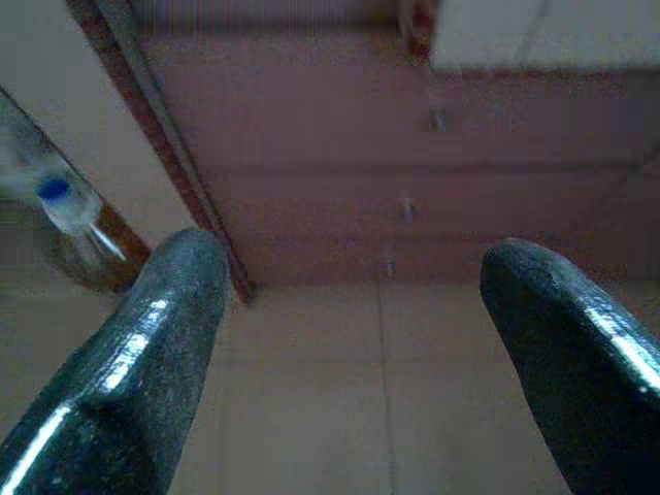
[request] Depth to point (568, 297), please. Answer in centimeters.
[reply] ~7.1cm.
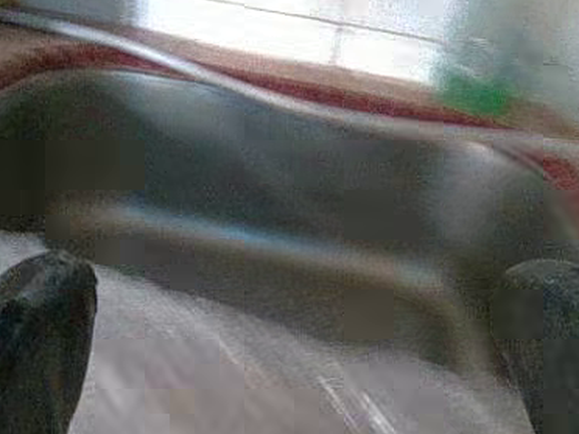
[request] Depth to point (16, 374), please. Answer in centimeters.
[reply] ~6.8cm.
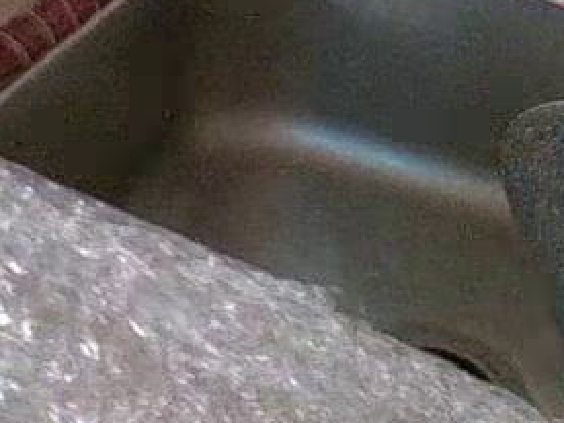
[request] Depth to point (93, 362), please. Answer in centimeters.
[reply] ~14.6cm.
